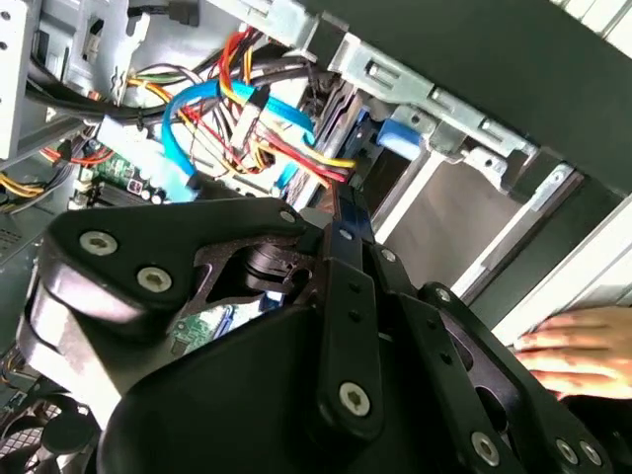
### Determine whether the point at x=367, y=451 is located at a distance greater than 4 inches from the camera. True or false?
False.

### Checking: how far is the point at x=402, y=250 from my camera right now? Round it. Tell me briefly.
About 12 inches from the camera.

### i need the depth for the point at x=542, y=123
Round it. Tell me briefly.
5 inches.

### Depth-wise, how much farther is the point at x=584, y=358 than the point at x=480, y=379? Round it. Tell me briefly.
By about 10 inches.

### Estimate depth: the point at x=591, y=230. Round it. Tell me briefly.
Looks like 6 inches.

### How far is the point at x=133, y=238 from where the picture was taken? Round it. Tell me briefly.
The point at x=133, y=238 sits about 3 inches away.

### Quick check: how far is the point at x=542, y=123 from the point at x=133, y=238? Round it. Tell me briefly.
approx 5 inches

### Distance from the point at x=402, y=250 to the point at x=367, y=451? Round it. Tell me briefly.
They're about 10 inches apart.

